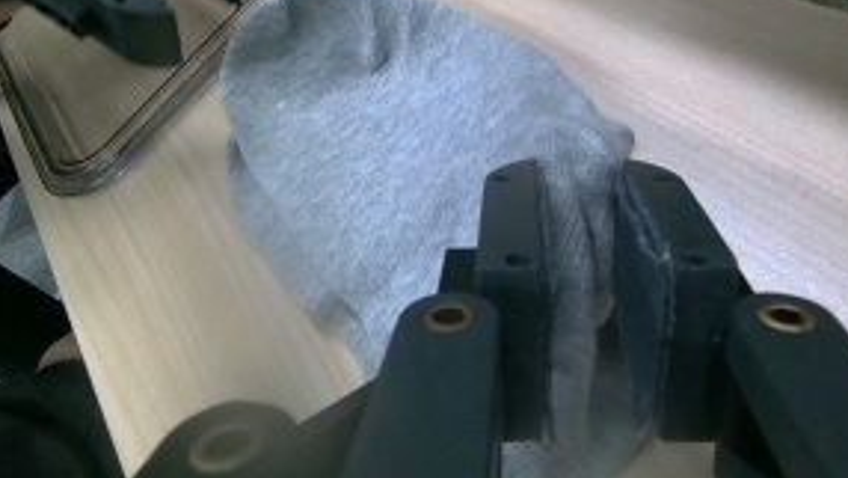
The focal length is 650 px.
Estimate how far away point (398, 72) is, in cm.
16.1
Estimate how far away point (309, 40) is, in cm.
16.4
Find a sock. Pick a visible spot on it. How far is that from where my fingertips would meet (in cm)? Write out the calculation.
Where the fingertips would meet: at (571, 210), depth ≈ 11.2 cm
Sock: at (383, 117), depth ≈ 15.4 cm
Ahead = object depth - fingertip depth = 15.4 - 11.2 = 4.2 cm
Right of the fingertips ≈ -4.1 cm
Down from the fingertips ≈ -2.0 cm
Straight-line distance = √(ahead² + right² + down²) = √(4.2² + (-4.1)² + (-2.0)²) = 6.2 cm
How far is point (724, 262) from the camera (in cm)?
7.0
